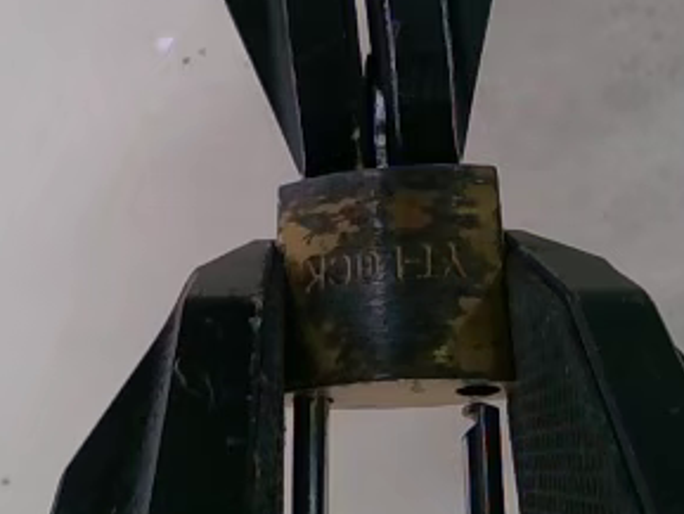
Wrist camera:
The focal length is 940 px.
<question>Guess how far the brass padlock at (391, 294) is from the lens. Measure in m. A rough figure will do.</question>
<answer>0.09</answer>
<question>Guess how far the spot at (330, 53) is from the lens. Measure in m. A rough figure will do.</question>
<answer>0.10</answer>
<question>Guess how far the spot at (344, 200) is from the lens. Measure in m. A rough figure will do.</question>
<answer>0.09</answer>
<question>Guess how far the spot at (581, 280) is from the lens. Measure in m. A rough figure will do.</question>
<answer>0.08</answer>
